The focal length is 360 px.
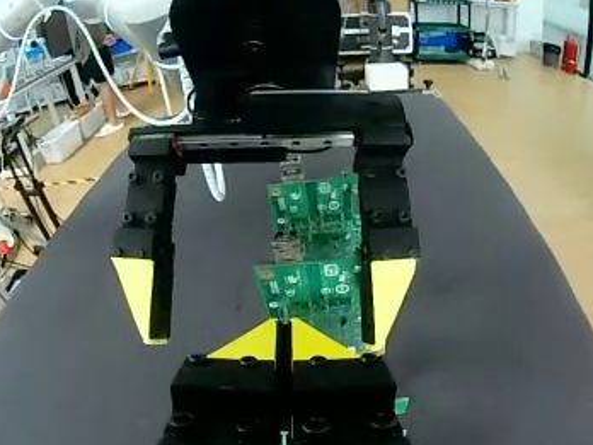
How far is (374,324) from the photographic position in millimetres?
138

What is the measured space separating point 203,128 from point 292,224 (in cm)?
9.9

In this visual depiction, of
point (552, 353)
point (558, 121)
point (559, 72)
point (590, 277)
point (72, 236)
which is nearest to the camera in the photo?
point (552, 353)

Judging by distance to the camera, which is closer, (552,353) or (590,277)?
(552,353)

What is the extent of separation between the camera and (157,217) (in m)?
0.153

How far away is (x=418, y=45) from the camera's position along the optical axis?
3377 millimetres

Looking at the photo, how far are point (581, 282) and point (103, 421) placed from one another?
153.1 cm

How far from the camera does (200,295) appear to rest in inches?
14.32

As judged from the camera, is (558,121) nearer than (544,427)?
No

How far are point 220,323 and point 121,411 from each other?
13.1 cm

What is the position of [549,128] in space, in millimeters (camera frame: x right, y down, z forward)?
(1803, -628, 2032)

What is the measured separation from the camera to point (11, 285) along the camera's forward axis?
0.981 metres

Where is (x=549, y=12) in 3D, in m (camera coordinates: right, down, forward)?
(3.258, -2.597, 3.150)

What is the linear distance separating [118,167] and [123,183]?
7.4cm

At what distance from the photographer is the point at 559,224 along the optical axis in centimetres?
134.0

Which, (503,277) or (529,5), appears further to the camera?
(529,5)

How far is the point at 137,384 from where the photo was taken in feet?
0.920

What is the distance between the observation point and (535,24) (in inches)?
132.35

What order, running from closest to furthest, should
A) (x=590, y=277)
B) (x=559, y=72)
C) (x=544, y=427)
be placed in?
(x=544, y=427)
(x=590, y=277)
(x=559, y=72)

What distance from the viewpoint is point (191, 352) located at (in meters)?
0.309

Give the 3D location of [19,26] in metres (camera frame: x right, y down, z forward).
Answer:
(-0.534, -0.360, 0.456)

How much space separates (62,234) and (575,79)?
4.434 meters

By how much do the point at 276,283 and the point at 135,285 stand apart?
2.97 inches
